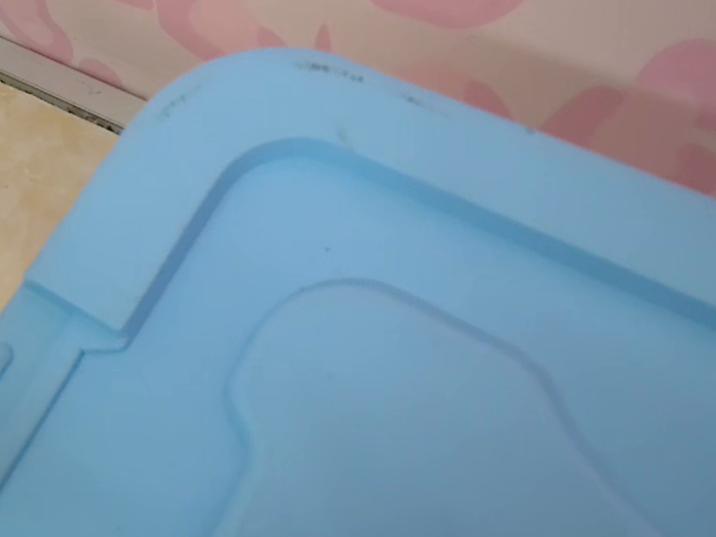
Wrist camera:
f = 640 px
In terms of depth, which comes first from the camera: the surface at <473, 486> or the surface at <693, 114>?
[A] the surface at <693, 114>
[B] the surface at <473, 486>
[B]

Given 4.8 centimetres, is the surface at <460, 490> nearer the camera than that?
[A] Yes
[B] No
[B]

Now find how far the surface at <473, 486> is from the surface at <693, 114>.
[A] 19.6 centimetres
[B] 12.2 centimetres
[A]

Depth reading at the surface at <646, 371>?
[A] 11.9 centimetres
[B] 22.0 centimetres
[A]

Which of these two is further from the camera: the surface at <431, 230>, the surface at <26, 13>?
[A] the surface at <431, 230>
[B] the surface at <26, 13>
[B]

